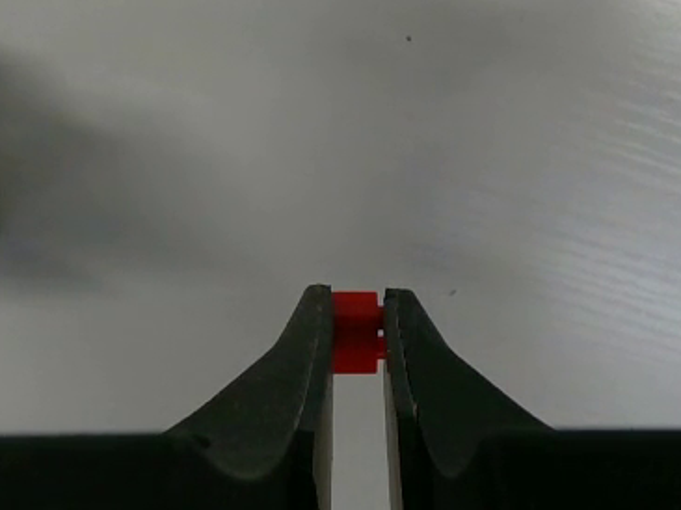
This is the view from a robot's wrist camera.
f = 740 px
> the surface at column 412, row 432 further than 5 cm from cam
yes
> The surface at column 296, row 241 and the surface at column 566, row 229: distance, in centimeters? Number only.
8.7
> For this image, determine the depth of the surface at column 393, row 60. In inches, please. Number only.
8.2
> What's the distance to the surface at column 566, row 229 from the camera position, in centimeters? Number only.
21.5
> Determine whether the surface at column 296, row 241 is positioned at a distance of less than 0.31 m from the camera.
yes
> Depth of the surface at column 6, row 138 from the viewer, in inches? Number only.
10.3
